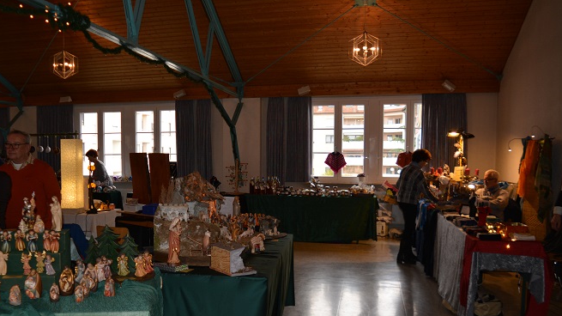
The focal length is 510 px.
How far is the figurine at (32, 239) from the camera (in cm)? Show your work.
Edges: (32, 229), (32, 253)
Real span ≈ 14.2 cm
Apparent span = 253 - 229 = 24 px
Depth = focal length * real span / apparent span = 510 * 14.2 / 24 = 301.8 cm
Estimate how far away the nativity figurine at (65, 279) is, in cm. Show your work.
Edges: (66, 266), (66, 295)
Real span ≈ 15.8 cm
Apparent span = 295 - 266 = 29 px
Depth = focal length * real span / apparent span = 510 * 15.8 / 29 = 277.9 cm
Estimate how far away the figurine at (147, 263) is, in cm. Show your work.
Edges: (146, 251), (150, 273)
Real span ≈ 13.9 cm
Apparent span = sqrt((150 - 146)^2 + (273 - 251)^2) = 22 px
Depth = focal length * real span / apparent span = 510 * 13.9 / 22 = 322.2 cm
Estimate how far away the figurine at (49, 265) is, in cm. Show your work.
Edges: (48, 254), (50, 275)
Real span ≈ 11.7 cm
Apparent span = sqrt((50 - 48)^2 + (275 - 254)^2) = 21 px
Depth = focal length * real span / apparent span = 510 * 11.7 / 21 = 284.1 cm
